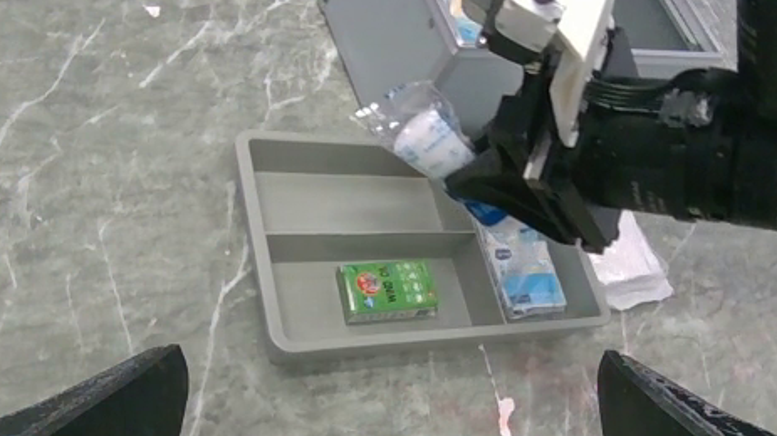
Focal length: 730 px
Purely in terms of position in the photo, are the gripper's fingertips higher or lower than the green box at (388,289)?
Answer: Lower.
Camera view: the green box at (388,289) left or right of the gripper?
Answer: Left.
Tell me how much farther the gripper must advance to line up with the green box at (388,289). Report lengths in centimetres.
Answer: 19.2 centimetres.
